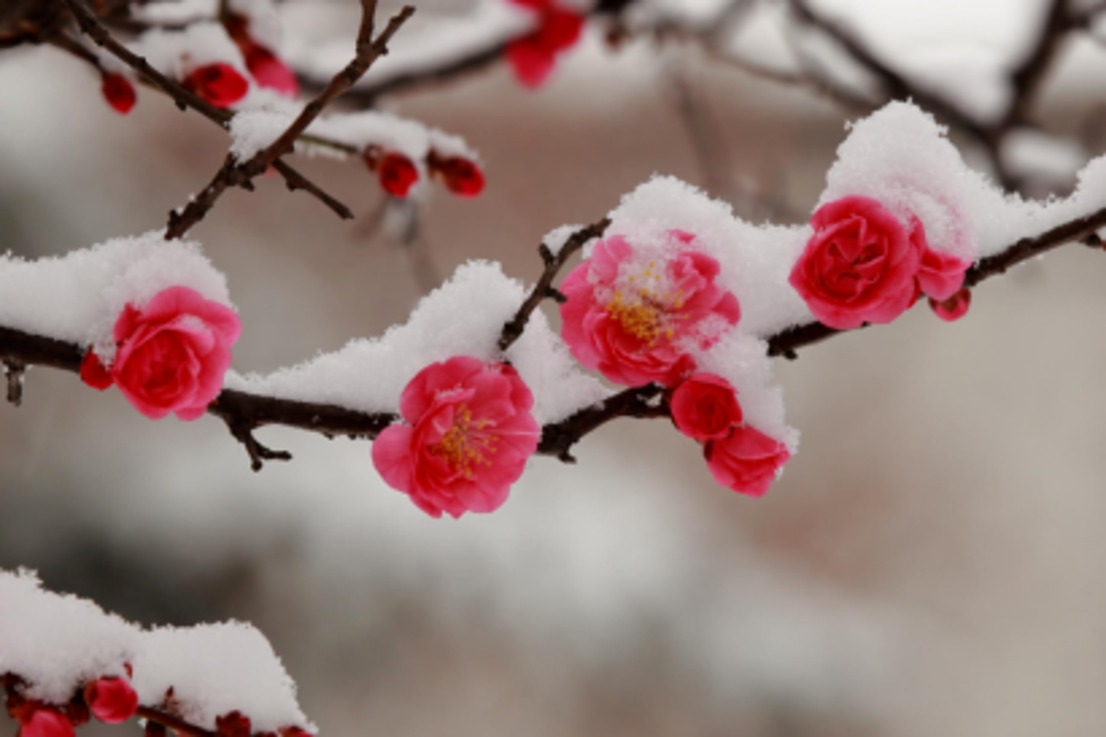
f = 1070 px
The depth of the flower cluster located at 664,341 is 166 millimetres.
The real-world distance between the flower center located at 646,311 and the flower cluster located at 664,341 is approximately 6 millimetres.
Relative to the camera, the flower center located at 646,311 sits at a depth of 164 millimetres.
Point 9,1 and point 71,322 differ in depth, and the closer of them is point 71,322.
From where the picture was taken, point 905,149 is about 169 millimetres away.
